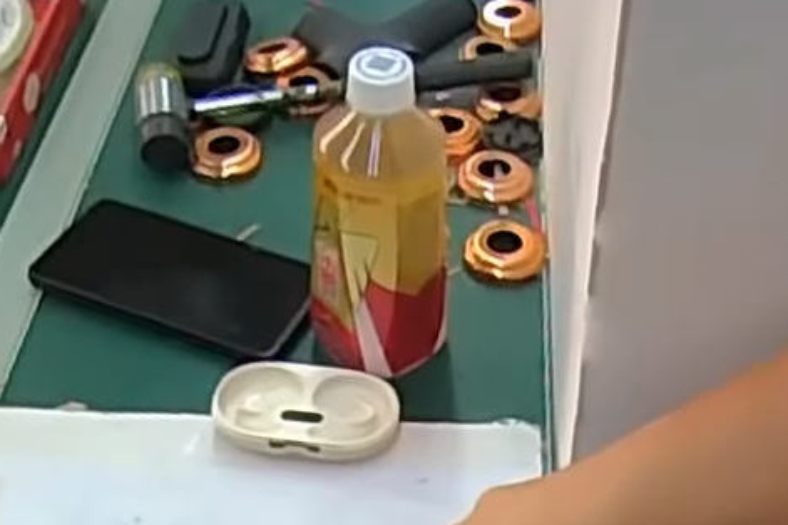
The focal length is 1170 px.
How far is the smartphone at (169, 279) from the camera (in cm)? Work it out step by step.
Opposite edges: (60, 235), (302, 321)
Actual size parallel to the image plane ≈ 15.2 cm
Apparent size = √((302 - 60)² + (321 - 235)²) = 257 px
Depth = focal length · actual size / apparent size = 1170 · 15.2 / 257 = 69.2 cm
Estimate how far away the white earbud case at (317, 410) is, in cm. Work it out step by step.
Opposite edges: (211, 401), (400, 422)
Actual size parallel to the image plane ≈ 10.0 cm
Apparent size = √((400 - 211)² + (422 - 401)²) = 190 px
Depth = focal length · actual size / apparent size = 1170 · 10.0 / 190 = 61.6 cm
